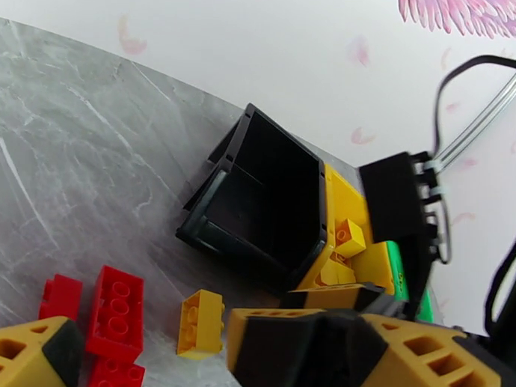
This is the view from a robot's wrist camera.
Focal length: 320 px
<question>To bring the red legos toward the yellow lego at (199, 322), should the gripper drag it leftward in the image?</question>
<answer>no</answer>
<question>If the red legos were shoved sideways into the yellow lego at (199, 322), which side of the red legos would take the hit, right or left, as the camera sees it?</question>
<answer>right</answer>
